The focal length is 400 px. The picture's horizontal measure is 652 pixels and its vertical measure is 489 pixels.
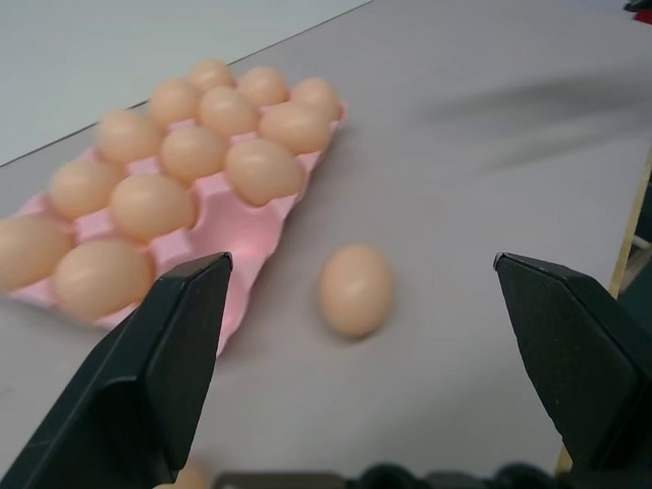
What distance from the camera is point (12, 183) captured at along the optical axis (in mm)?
268

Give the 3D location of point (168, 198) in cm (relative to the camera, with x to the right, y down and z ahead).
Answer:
(-8.1, -2.4, 20.5)

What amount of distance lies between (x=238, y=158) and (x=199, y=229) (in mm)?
44

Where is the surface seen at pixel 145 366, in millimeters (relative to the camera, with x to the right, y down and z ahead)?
(-27, 18, 59)

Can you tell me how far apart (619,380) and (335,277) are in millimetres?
135

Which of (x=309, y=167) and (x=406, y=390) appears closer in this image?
(x=406, y=390)

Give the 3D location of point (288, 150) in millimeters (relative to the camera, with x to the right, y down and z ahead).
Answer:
(-23, -60, 250)

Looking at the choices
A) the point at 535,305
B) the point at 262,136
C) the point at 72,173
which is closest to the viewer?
the point at 535,305

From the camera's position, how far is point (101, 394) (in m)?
0.06

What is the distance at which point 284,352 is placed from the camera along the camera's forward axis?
0.20 meters

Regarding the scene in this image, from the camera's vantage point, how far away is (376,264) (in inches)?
7.78

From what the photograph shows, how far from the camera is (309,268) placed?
0.23 m

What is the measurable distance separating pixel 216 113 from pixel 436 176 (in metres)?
0.16

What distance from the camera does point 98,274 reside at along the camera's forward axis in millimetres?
174

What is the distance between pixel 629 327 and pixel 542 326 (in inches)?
0.69

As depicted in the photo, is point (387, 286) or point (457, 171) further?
point (457, 171)

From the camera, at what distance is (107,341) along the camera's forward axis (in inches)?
2.57

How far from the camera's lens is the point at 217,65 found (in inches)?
12.05

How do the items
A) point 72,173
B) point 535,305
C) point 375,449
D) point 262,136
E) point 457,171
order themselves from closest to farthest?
point 535,305 → point 375,449 → point 72,173 → point 262,136 → point 457,171

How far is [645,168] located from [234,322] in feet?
1.12

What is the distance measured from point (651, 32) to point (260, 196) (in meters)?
0.61

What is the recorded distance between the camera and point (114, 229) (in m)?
0.20

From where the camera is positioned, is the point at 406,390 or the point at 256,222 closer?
the point at 406,390
